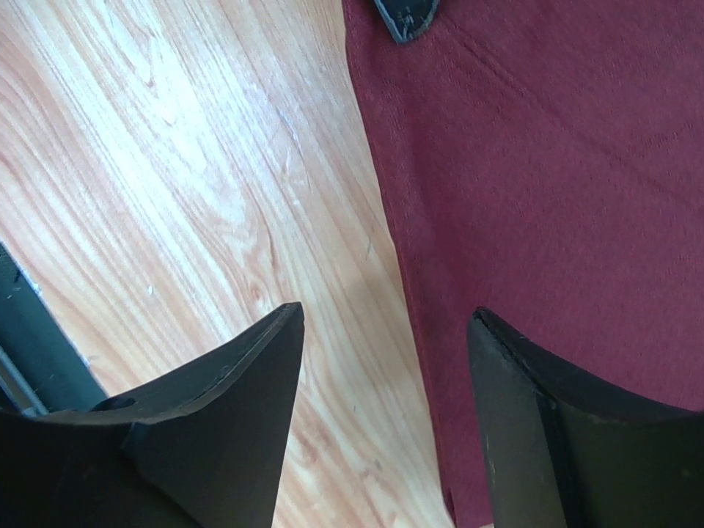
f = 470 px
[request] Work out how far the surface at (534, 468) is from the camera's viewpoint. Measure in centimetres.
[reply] about 8 centimetres
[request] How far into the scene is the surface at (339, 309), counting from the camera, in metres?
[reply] about 0.19 metres
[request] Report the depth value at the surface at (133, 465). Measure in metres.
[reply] about 0.06 metres
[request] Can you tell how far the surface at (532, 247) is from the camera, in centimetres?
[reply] about 19 centimetres
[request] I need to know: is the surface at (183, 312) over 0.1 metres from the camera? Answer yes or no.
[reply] yes
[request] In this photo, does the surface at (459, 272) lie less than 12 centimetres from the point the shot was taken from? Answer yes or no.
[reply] no
